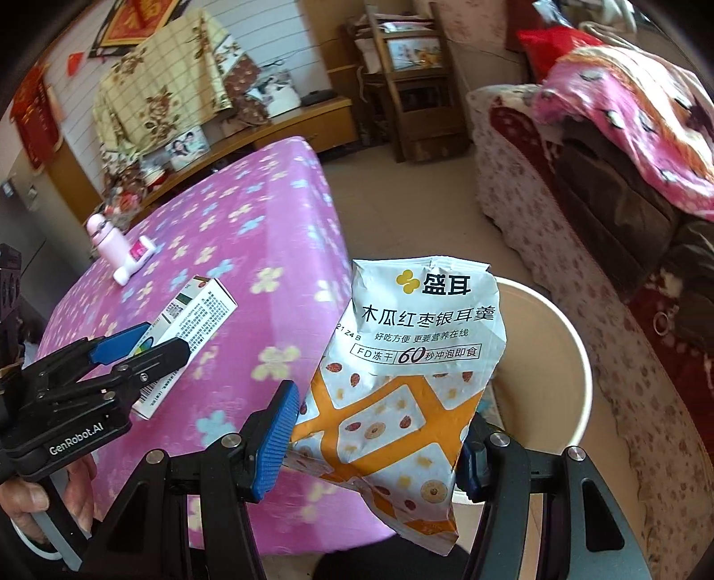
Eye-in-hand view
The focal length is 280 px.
[request] depth of point <512, 340> relative to point <225, 348>, how much more
I need it in cm. Roughly is fine.
[reply] 11 cm
[request] Please tell me whether point <432, 195> or point <222, 353> is farther from the camera.
[reply] Point <432, 195>
[request] Of point <513, 198> and point <126, 382>, which has the smaller depth?
[reply] Point <126, 382>
[request] Q: distance between point <126, 382> and point <432, 195>? I need it in cm. Roughly is fine.
[reply] 118 cm
[request] Find the depth of point <489, 179>. I need it in cm. Roughly is fine.
[reply] 72 cm
